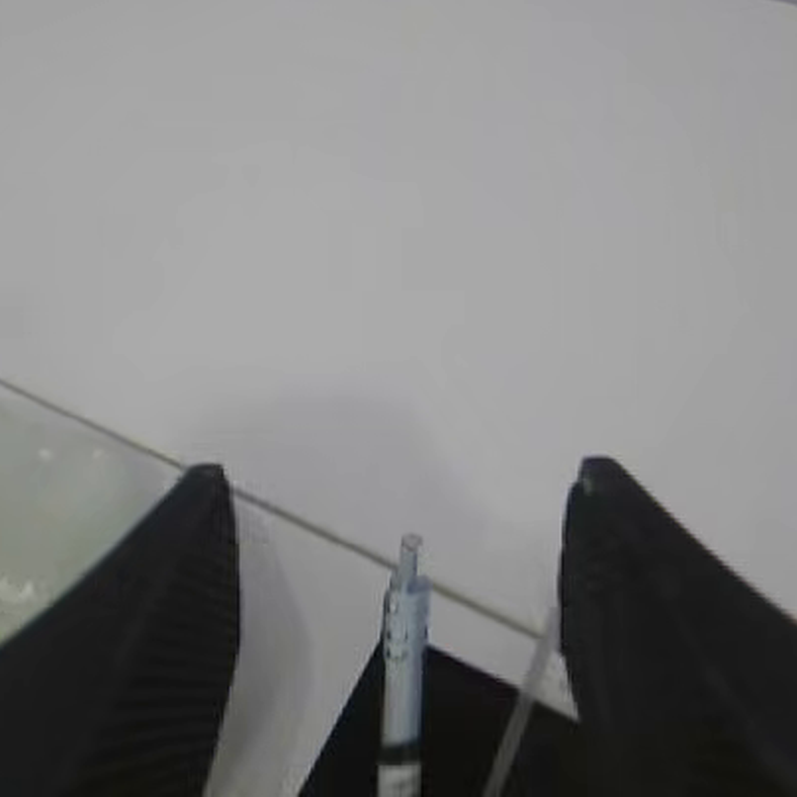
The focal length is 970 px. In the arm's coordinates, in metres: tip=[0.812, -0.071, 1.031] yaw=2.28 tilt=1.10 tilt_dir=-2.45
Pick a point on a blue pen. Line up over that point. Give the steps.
Blue pen: pixel (402, 659)
Going straight down, the gripper lands at: (371, 777)
Error right in the picture ≈ 0.007 m
Error up in the picture ≈ 0.023 m
Picture right, in the arm's axes = (cos(yaw), sin(yaw)) = (cos(2.28), sin(2.28)) = (-0.651, 0.759)
Picture up, in the arm's axes = (-sin(yaw), cos(yaw)) = (-0.759, -0.651)
Move = error right · picture right + error up · picture up = 0.007 · (-0.651, 0.759) + 0.023 · (-0.759, -0.651) = (-0.022, -0.010) m
New position = tip + move = (0.812, -0.071) + (-0.022, -0.010) = (0.790, -0.081) m
Distance to move = √((-0.022)² + (-0.010)²) = 0.024 m
Lined up before moving (within 0.02 m)? 0.024 ≥ 0.02, so no
